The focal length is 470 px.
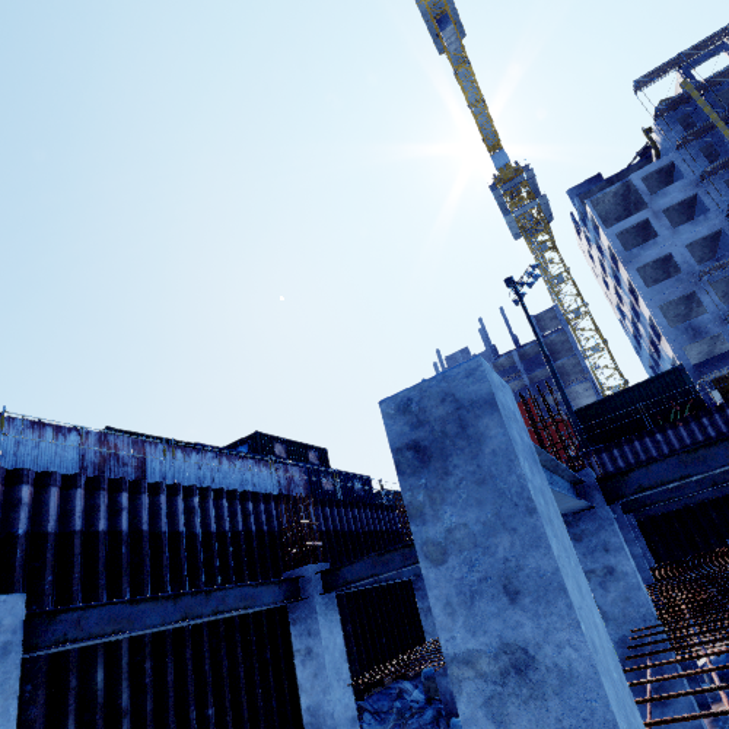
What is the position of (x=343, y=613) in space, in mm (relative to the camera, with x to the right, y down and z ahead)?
(-651, 8556, 15767)

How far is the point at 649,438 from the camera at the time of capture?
68.1ft

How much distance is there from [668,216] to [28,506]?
4886cm

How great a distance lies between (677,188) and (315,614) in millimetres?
45774

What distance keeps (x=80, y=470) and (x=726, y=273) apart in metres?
43.2

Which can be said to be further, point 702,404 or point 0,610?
point 702,404

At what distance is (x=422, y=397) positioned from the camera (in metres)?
2.40

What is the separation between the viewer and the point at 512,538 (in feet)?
6.42

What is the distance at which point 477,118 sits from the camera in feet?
195

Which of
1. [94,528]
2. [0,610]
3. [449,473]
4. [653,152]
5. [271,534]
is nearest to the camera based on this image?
[449,473]

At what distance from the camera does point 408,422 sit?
240 centimetres

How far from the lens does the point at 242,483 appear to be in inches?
708

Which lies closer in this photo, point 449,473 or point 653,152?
point 449,473

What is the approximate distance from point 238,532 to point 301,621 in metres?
6.07

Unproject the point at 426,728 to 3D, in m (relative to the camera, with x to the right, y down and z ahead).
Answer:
(1.52, 8.72, 10.74)

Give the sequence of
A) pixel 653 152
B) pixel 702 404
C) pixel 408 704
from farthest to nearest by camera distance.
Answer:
pixel 653 152
pixel 702 404
pixel 408 704

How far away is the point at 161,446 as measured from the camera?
51.5ft

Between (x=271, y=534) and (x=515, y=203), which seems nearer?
(x=271, y=534)

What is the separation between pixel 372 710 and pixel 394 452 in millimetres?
15576

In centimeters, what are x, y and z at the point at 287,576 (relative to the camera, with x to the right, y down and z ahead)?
(-133, 383, 836)

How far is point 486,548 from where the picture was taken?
200 cm

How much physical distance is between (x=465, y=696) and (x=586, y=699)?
48 cm

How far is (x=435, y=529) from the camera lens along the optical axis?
215cm
